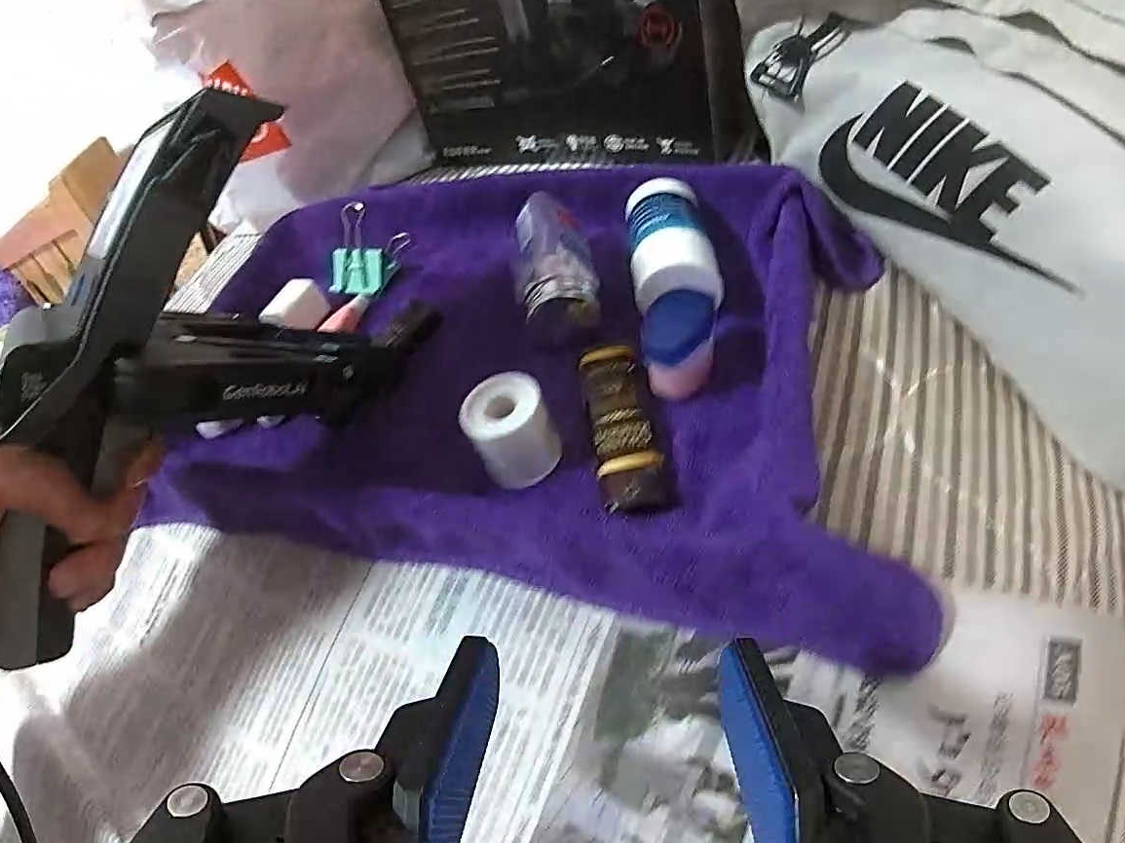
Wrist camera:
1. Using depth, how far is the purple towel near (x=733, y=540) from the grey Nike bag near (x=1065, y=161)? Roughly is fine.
~171 mm
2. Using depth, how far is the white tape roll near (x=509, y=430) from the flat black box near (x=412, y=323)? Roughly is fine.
~111 mm
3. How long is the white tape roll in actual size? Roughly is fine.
~42 mm
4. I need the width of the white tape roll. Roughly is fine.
~28 mm
